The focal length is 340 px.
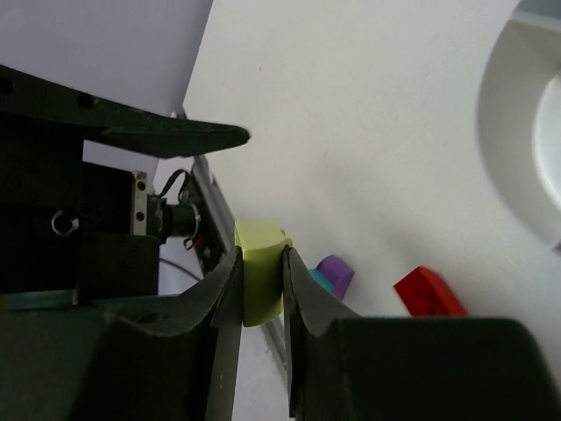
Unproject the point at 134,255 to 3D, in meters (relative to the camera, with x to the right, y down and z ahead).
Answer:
(-0.087, 0.024, 0.204)

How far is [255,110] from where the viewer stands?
504 millimetres

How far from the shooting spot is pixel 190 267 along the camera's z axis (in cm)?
70.4

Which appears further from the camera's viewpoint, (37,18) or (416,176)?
(37,18)

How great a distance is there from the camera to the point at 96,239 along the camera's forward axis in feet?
0.618

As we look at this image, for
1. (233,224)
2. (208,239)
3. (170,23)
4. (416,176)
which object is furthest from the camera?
(170,23)

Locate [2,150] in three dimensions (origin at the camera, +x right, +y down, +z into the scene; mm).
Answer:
(-129, -30, 157)

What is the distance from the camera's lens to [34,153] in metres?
0.167

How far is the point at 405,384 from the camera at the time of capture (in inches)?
1.19

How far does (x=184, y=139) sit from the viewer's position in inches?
7.05

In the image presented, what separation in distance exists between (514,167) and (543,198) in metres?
0.023

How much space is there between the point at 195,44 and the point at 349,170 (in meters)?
0.541

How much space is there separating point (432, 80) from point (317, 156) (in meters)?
0.147

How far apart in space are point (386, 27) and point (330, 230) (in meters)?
0.205

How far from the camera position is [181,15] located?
2.192 feet

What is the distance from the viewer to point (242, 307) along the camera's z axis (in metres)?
0.083

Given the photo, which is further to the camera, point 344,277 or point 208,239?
point 208,239

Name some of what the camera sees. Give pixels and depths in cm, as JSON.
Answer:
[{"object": "lime green lego", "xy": [261, 280], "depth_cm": 10.3}]
